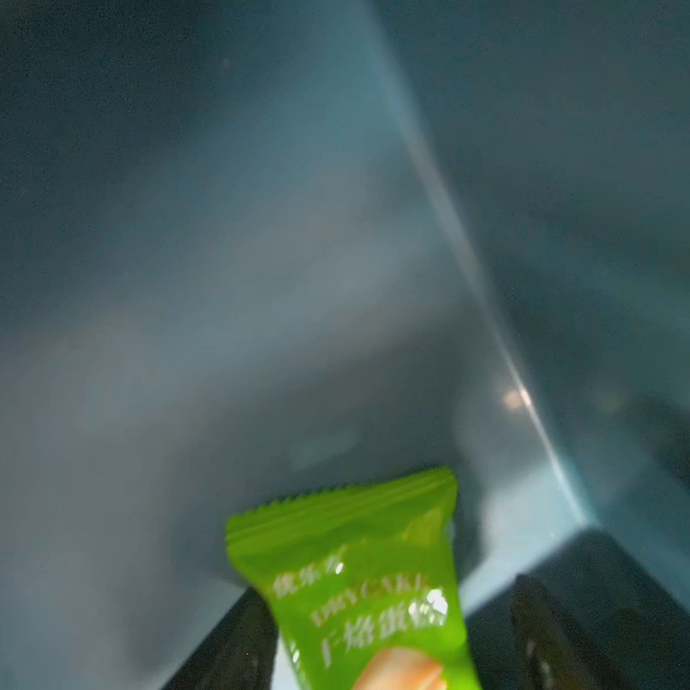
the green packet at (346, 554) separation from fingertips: 1.5 cm
